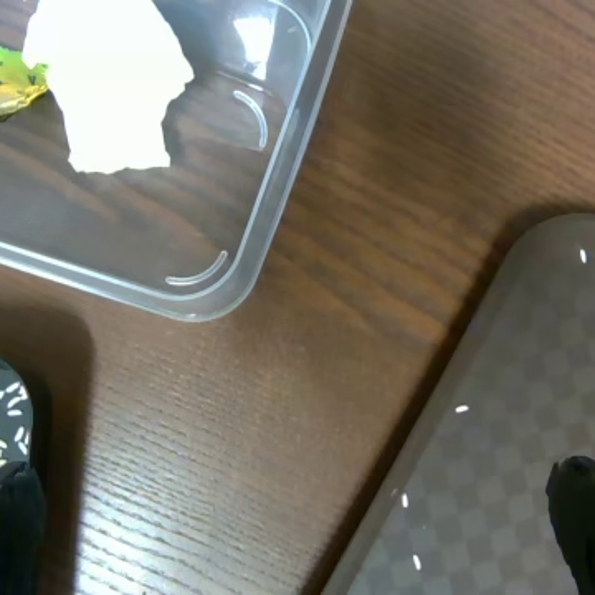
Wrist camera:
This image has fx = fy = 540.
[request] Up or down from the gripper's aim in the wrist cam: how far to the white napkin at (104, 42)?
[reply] up: 0.070m
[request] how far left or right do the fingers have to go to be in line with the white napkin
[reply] left: 0.080m
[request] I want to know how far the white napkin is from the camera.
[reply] about 0.221m
